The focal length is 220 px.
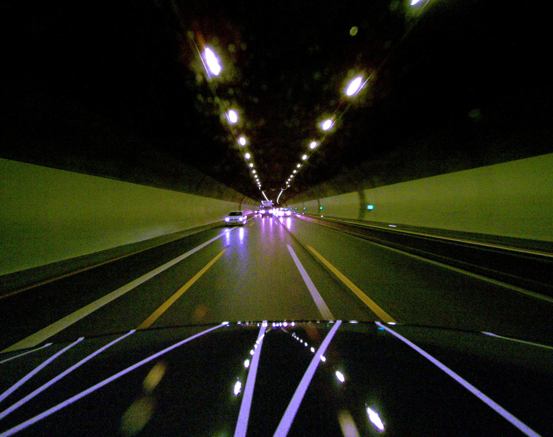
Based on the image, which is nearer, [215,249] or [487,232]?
[215,249]

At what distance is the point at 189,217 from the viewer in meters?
18.7

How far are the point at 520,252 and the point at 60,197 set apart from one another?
15.3 m

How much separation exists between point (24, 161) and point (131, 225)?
5.49m

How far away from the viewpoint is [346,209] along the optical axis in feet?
93.2

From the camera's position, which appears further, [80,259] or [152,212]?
[152,212]

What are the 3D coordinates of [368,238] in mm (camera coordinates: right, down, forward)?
(4080, 864, 10091)

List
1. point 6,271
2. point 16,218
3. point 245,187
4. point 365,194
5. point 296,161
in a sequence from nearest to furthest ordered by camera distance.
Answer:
point 6,271 < point 16,218 < point 365,194 < point 296,161 < point 245,187

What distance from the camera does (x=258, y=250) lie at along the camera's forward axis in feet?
28.7

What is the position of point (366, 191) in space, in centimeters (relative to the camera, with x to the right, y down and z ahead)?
(877, -269, 2198)

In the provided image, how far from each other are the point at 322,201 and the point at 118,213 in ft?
113

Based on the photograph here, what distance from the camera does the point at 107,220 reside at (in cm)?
914

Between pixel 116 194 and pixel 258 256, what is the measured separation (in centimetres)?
732

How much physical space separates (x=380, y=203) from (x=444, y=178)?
7.49 meters

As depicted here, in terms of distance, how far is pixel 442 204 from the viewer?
12896mm

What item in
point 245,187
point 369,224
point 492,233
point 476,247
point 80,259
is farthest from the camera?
point 245,187

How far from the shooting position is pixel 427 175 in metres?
13.5

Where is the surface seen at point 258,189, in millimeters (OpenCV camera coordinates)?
(-5002, -8188, 60721)

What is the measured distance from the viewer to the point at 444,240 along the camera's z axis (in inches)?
403

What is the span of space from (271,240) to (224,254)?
11.4 ft

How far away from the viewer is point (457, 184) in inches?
461

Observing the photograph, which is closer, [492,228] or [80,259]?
[80,259]

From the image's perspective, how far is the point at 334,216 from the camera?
1263 inches
